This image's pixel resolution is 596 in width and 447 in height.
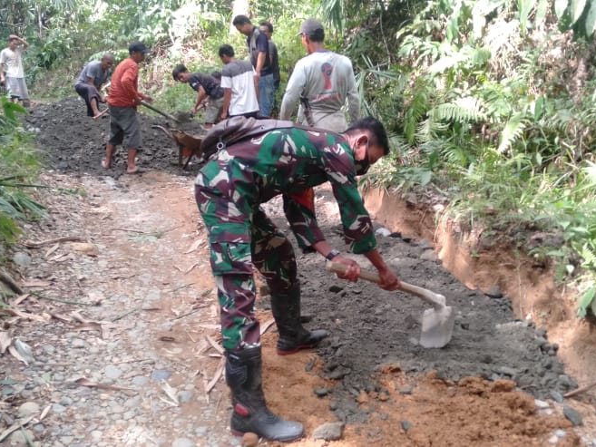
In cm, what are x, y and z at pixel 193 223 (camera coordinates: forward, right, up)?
(605, -104, 0)

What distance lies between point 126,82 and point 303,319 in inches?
176

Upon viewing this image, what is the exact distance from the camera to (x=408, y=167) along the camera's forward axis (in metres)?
5.72

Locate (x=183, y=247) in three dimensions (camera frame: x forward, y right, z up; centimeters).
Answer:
(547, -103, -21)

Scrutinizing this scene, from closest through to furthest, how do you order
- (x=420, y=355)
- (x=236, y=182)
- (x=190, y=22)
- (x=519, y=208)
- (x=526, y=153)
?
1. (x=236, y=182)
2. (x=420, y=355)
3. (x=519, y=208)
4. (x=526, y=153)
5. (x=190, y=22)

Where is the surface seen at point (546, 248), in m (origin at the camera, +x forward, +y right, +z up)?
(3.87, 1.61, -0.16)

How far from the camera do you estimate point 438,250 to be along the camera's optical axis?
4.94 m

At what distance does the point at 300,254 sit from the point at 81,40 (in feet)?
44.8

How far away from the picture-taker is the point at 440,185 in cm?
537

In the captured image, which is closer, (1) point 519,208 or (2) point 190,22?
(1) point 519,208

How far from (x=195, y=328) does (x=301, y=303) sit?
78cm

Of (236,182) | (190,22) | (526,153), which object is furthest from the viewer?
(190,22)

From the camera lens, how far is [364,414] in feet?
10.2

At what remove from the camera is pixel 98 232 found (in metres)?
5.70

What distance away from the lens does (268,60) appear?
7.89m

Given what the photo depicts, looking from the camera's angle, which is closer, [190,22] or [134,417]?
[134,417]

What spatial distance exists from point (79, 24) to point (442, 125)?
14002mm

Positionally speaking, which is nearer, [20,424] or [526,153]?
[20,424]

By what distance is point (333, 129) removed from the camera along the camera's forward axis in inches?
206

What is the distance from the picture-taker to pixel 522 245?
4.12 m

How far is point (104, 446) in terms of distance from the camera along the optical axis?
2875 mm

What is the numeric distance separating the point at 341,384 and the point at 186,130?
6845 mm

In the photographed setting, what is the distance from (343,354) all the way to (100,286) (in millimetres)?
2052
